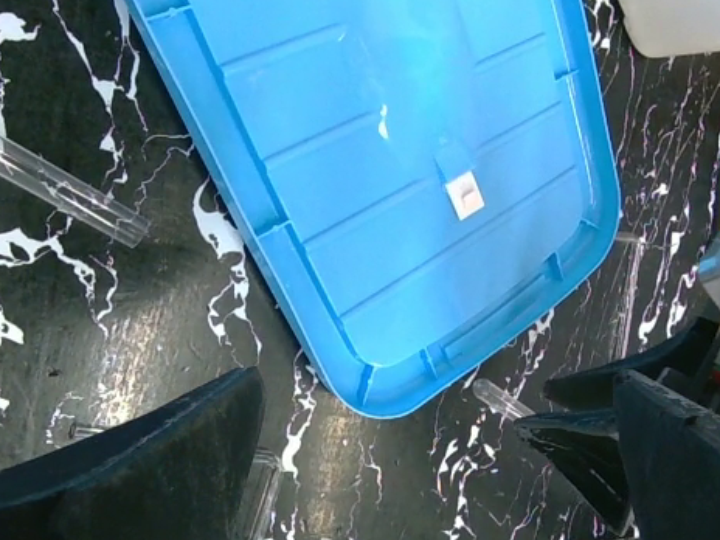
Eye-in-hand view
lateral move to align with the blue lid at (379, 79) (centimeters; positive means right) = -3.0
the blue lid at (379, 79) depth along approach from the gripper tips (centimeters) = 19.0
